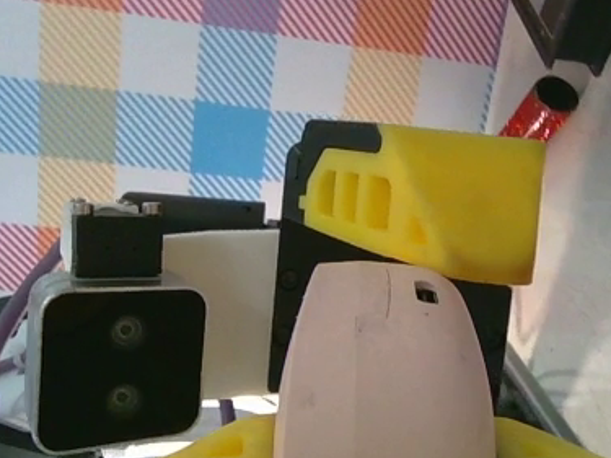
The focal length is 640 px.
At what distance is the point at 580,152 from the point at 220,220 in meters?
0.38

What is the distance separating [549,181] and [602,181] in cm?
8.7

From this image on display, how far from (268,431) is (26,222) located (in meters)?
0.79

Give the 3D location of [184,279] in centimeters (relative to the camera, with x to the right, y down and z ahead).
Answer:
(-3.3, 1.4, 18.3)

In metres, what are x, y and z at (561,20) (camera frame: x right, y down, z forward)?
(0.190, -0.155, 0.455)

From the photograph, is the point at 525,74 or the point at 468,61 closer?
the point at 525,74

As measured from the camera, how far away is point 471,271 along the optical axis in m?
0.11

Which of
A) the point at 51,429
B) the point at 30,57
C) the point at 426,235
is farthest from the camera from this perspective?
the point at 30,57

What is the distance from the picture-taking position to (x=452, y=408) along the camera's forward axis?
7.6 cm

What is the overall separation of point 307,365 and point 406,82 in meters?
0.72

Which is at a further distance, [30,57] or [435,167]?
[30,57]

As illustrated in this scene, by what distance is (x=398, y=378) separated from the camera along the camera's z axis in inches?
3.06

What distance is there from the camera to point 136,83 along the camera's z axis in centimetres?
75.8

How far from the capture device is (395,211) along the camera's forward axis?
0.12 meters

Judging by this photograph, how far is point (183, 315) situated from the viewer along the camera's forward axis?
0.17 m

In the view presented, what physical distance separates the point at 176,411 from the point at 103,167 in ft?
2.15

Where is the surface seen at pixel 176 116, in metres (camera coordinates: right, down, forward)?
(-0.150, -0.133, 0.771)

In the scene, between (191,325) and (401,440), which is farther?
(191,325)

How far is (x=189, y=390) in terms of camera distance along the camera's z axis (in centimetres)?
17.5

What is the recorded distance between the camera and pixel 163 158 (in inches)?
30.91

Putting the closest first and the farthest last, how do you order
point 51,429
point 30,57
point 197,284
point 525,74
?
point 51,429 → point 197,284 → point 525,74 → point 30,57

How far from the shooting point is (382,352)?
80 millimetres
